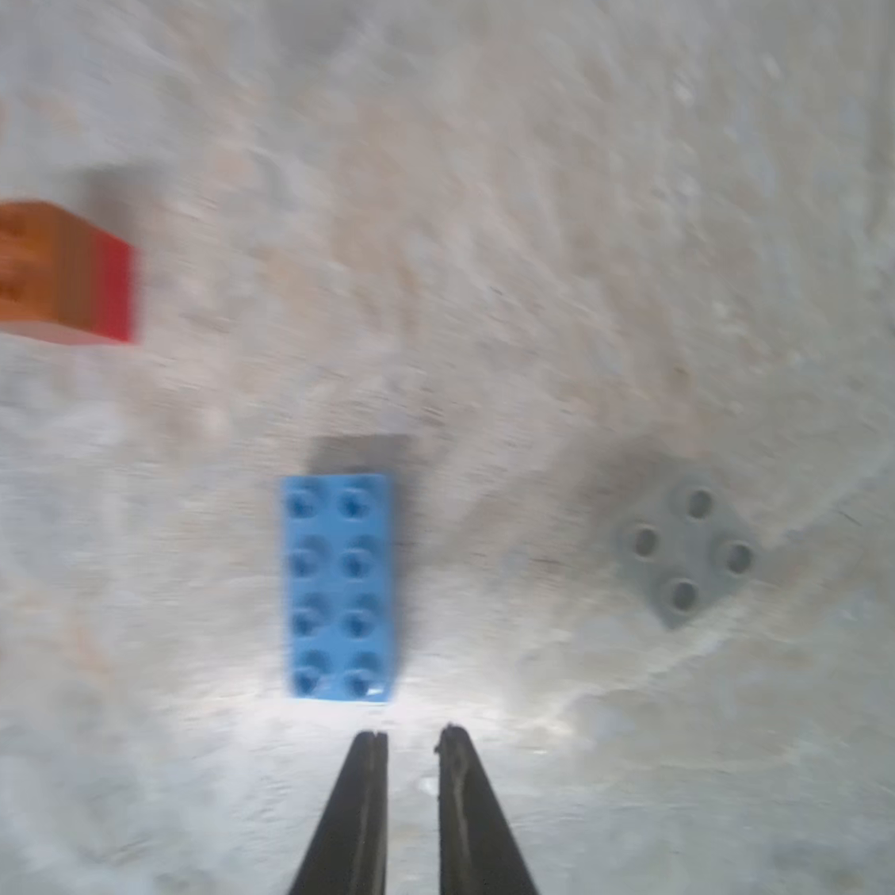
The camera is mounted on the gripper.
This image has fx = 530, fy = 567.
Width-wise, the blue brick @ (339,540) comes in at 32 mm.
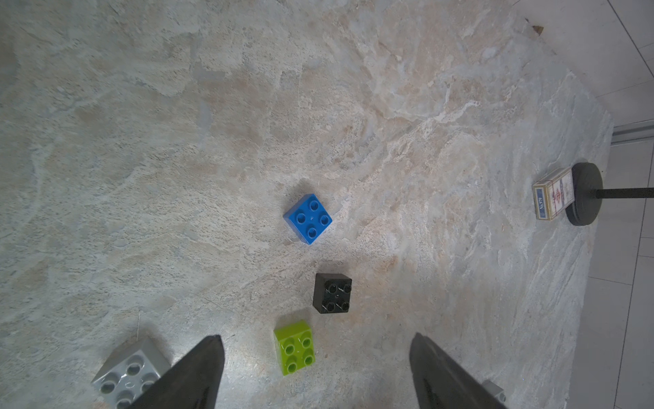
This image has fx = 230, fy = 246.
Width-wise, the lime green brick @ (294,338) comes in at 32 mm.
